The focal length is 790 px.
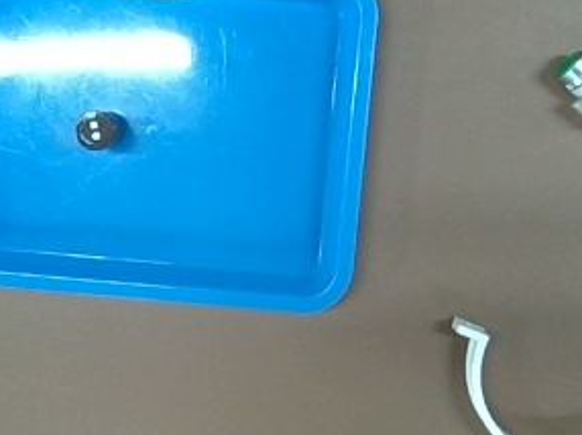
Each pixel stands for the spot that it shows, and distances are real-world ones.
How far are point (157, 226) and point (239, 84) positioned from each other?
13.1 centimetres

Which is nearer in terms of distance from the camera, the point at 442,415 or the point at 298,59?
the point at 298,59

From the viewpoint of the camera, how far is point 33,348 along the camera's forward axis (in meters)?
0.643

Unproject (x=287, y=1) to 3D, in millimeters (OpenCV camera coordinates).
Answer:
(-3, -168, 611)

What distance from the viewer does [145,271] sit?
2.066 ft

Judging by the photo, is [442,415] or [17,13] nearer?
[17,13]

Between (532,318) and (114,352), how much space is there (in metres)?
0.342

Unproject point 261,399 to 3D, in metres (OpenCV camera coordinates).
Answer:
(-0.025, 0.151, 0.655)

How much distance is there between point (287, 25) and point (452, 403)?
33.5 cm

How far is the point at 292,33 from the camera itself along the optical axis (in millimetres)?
617

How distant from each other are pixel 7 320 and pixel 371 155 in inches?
12.89

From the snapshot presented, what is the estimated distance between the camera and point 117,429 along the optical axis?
2.145 feet

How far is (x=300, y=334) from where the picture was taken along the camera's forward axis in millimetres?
649

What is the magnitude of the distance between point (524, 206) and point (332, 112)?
17.0 cm

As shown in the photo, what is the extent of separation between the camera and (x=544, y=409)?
2.181 ft

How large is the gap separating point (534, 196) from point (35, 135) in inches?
15.78

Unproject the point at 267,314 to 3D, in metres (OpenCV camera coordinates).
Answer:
(-0.020, 0.079, 0.646)

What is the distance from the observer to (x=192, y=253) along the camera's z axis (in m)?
0.637

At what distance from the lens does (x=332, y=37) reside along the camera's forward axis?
618mm

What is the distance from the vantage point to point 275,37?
61.8 cm
